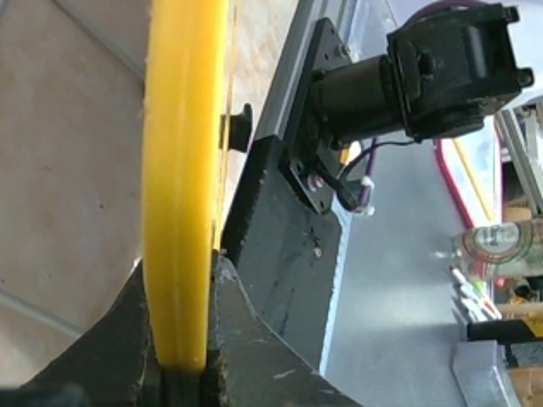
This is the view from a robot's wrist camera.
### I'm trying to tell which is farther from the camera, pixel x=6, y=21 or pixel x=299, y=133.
The farther one is pixel x=299, y=133.

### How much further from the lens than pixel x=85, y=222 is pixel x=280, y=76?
About 0.227 m further away.

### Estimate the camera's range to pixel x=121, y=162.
0.334 m.

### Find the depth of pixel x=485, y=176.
1.130 m or so.

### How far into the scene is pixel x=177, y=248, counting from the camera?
That's 0.068 m.

